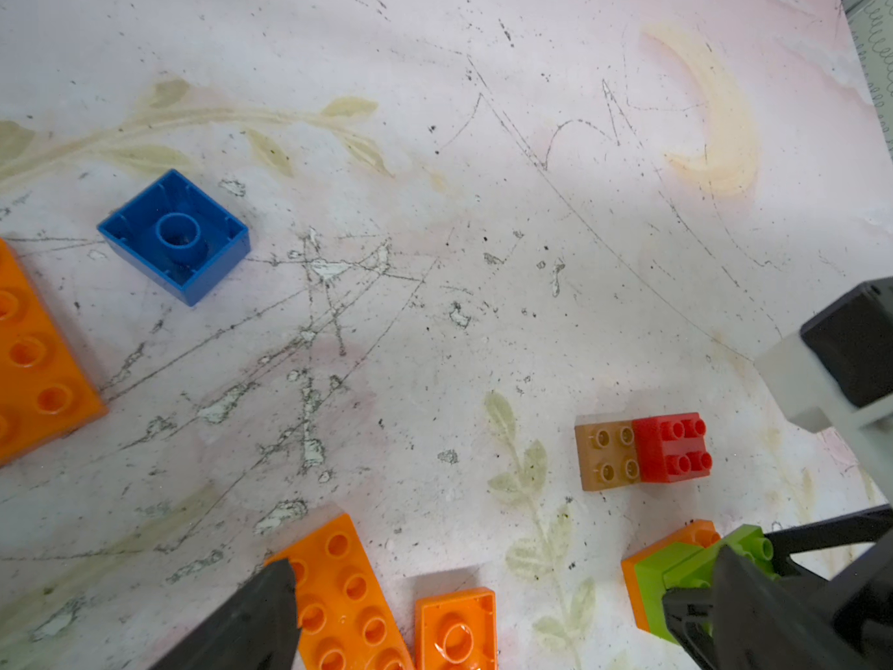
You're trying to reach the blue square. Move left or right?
Left
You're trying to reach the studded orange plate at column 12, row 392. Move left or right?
Left
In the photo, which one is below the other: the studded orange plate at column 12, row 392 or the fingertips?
The fingertips
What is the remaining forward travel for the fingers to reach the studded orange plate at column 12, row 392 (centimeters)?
5.0 cm
